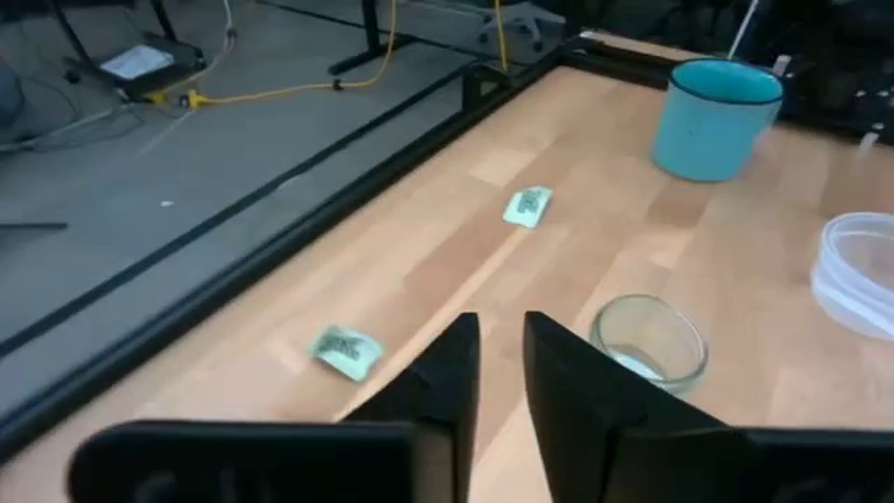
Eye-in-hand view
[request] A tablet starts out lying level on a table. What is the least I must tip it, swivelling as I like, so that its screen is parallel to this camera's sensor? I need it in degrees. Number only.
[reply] 46
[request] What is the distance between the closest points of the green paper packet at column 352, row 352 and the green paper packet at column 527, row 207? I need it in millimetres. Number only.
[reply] 184
